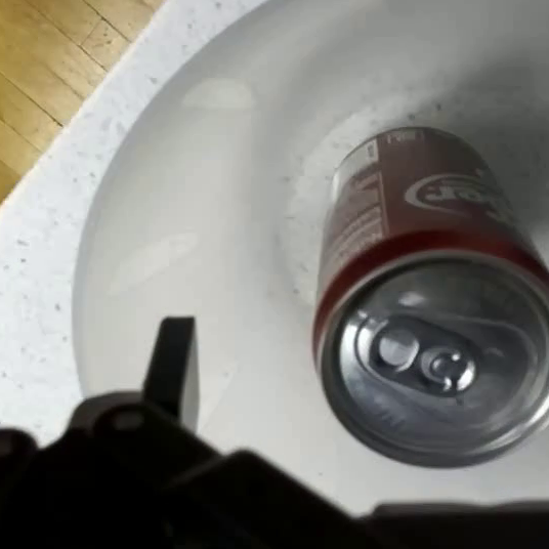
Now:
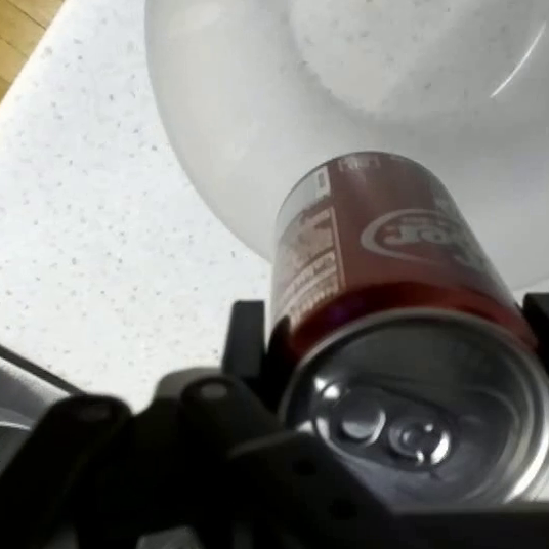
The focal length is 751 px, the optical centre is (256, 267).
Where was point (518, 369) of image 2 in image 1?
moved
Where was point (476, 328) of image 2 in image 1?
moved
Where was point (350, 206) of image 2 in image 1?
moved
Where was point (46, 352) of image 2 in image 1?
out of view
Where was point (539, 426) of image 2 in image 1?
moved
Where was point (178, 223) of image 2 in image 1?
hidden
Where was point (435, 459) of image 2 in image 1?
moved
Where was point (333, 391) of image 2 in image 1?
moved
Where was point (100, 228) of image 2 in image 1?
hidden
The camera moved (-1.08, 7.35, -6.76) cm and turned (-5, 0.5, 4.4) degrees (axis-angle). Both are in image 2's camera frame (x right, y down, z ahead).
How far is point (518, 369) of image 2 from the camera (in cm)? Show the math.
In image 1: it moved, so can't triangulate
Estimated depth: about 13.6 cm
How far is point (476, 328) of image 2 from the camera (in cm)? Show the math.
In image 1: it moved, so can't triangulate
Estimated depth: about 13.5 cm
